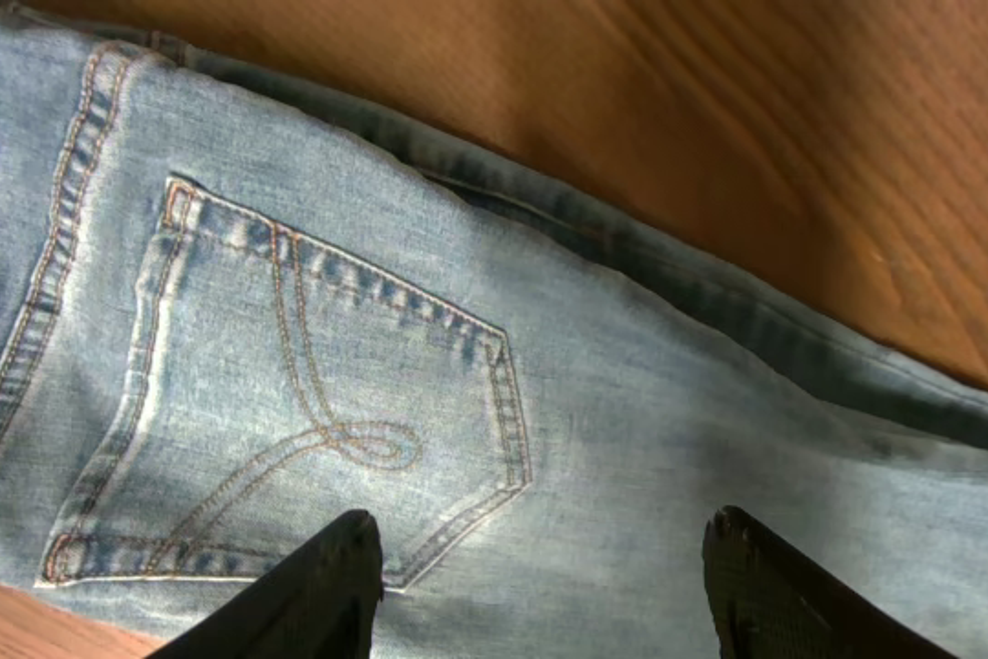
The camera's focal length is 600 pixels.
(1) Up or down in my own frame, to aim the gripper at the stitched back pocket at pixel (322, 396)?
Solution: down
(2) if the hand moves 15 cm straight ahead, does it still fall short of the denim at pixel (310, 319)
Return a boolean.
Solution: false
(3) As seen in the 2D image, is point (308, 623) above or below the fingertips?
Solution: below
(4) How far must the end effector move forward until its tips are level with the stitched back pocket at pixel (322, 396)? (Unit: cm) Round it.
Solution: 10 cm
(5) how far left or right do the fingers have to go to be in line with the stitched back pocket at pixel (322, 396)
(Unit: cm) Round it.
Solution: left by 8 cm
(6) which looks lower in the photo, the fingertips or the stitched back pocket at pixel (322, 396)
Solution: the fingertips
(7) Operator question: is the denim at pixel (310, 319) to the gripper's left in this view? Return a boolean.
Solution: true
